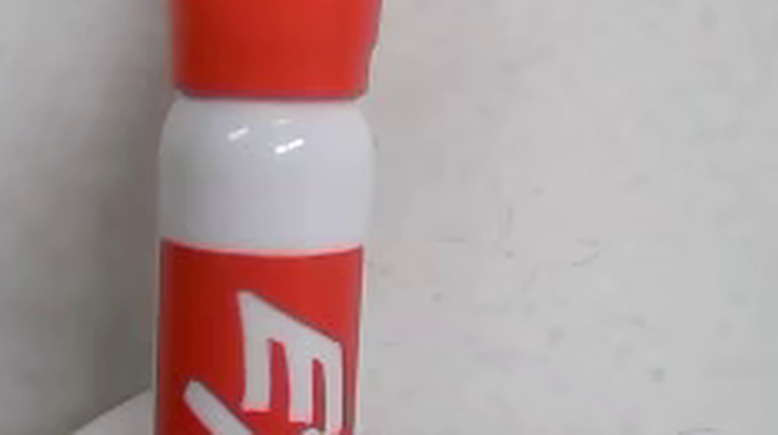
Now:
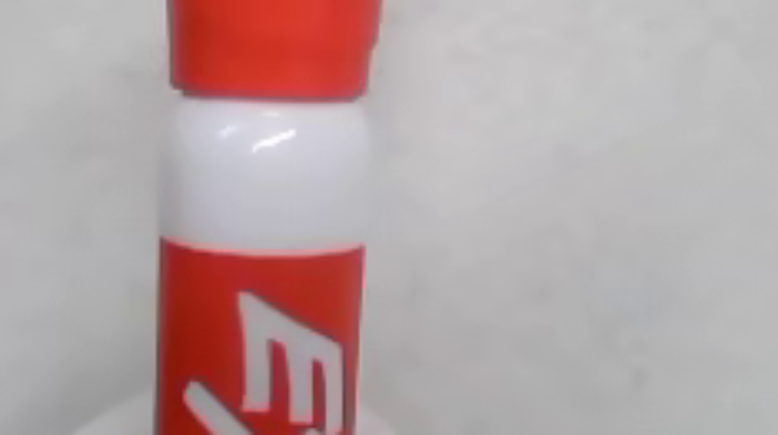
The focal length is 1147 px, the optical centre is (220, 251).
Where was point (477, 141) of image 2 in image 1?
[406, 18]
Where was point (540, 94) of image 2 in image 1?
out of view
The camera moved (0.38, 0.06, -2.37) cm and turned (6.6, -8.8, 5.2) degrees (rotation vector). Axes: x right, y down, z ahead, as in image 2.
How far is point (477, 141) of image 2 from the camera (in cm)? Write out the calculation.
In image 1: (406, 18)
Lens distortion: small
Corrected for the turn = (406, 18) rotated by (-6.6, 8.8, -5.2) degrees = (571, 123)
Disparity in x = 571 − 477 = 94 px
Pixels from centre = 571 − 220 = 351 px
Depth = (focal length × move right − pixels from centre × move ahead) / disparity = (1147 × 0.38 − 351 × (-2.37)) / 94 = (435.86 − (-831.87)) / 94 = 1267.73 / 94 = 13.5 cm
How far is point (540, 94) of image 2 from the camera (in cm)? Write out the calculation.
In image 1: out of view, so can't triangulate
Depth by eye ≈ 13.0 cm
